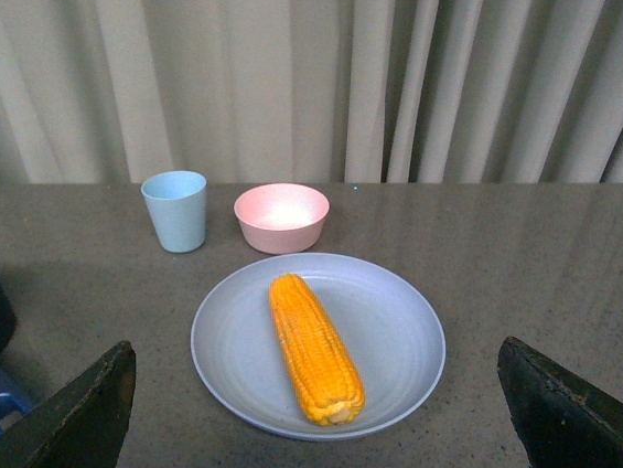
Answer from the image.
in the cam frame, jaws up or down toward the corn near (321, 369)
(a) down
(b) up
Answer: (a) down
Is the fingertip distance to the plate near (387, 325) shorter than 20 centimetres?
(a) No
(b) Yes
Answer: (a) No
Horizontally speaking, is the corn near (321, 369) right of the tool tip?
(a) Yes
(b) No
Answer: (a) Yes
How far does the hand need to go straight ahead to be even with the corn near (321, 369)?
(a) 17 centimetres
(b) 25 centimetres
(c) 12 centimetres
(d) 8 centimetres
Answer: (a) 17 centimetres
